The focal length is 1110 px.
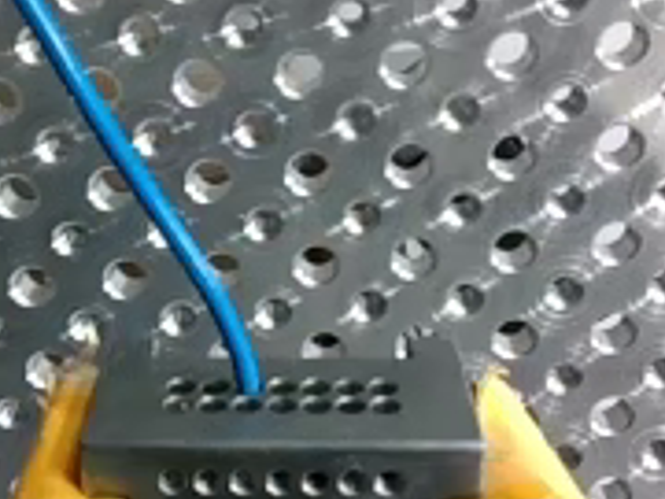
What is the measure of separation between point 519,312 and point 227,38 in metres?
0.083

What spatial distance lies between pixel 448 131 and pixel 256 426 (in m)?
0.109

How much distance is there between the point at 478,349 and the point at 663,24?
0.244 feet

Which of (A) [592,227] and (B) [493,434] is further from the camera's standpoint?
(A) [592,227]

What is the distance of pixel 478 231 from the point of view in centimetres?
22.7

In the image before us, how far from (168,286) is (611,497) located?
111 mm

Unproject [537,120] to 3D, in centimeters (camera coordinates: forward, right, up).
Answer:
(21.9, 4.0, 2.5)

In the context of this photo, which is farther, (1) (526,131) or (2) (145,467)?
(1) (526,131)

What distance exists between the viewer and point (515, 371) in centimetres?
24.0

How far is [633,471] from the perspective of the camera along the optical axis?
24.9 cm

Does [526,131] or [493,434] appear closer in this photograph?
[493,434]

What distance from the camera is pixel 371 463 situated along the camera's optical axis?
0.400ft

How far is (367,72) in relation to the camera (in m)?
0.215

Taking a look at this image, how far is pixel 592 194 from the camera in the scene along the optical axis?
225 millimetres

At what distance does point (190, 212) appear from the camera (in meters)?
0.225

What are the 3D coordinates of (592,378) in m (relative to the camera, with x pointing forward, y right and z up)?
(0.240, 0.055, -0.028)

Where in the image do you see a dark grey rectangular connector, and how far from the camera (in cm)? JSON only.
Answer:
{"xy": [282, 441], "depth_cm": 12.2}

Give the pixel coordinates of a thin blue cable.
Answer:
(68, 68)

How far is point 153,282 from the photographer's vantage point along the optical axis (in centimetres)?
23.1
